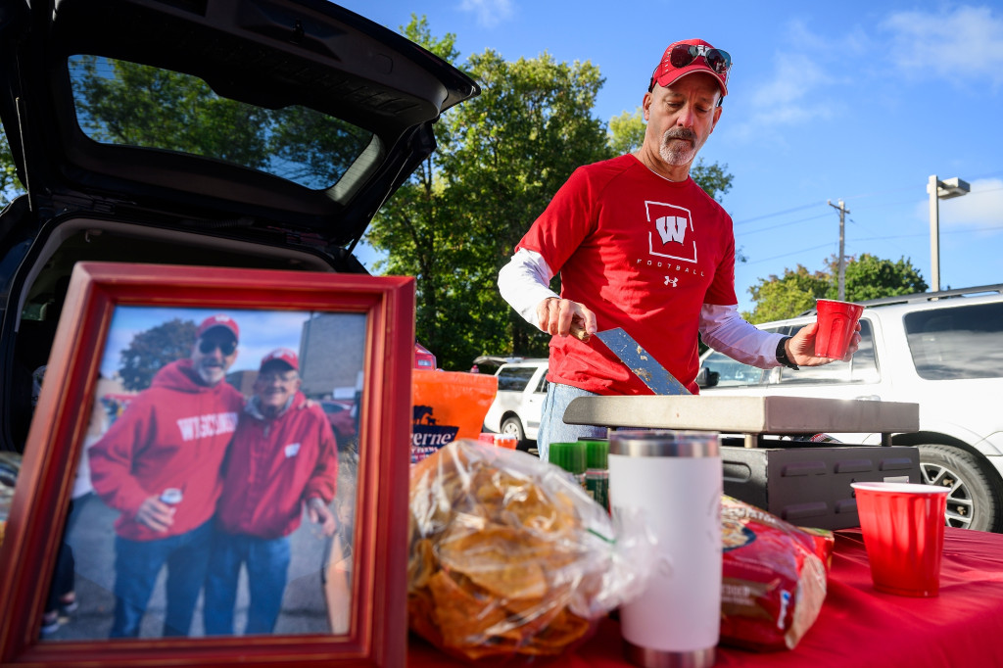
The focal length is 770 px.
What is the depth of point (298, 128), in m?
2.42
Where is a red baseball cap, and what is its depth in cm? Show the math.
Pixel: (692, 64)
Opposite edges: (655, 68), (730, 63)
Size in pixels = sqrt((730 - 655)**2 + (68 - 63)**2) = 75 px
Physical size ~ 21.0 cm
Depth = focal length * physical size / size in pixels = 770 * 21.0 / 75 = 215.6 cm
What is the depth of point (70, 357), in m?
1.00
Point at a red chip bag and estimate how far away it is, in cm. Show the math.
Pixel: (769, 578)
Opposite edges: (765, 511), (774, 648)
Size in pixels = sqrt((774 - 765)**2 + (648 - 511)**2) = 137 px
Physical size ~ 19.6 cm
Depth = focal length * physical size / size in pixels = 770 * 19.6 / 137 = 110.2 cm
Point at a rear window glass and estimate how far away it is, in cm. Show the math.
Pixel: (210, 121)
Opposite edges: (74, 88), (358, 158)
Size in pixels = sqrt((358 - 74)**2 + (158 - 88)**2) = 292 px
Physical size ~ 88.4 cm
Depth = focal length * physical size / size in pixels = 770 * 88.4 / 292 = 233.1 cm
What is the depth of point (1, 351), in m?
2.20
